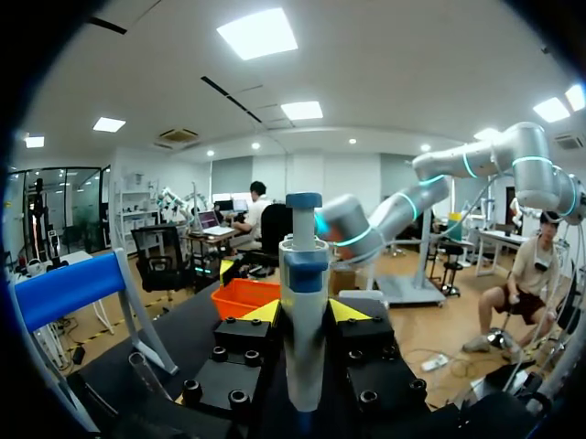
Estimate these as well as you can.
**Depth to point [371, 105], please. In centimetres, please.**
246 cm

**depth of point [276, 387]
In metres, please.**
0.28 m

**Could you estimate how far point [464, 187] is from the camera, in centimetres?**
424 cm

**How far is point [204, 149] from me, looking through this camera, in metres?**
4.23 m

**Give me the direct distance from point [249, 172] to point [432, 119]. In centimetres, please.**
506 cm

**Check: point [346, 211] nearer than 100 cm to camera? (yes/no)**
yes

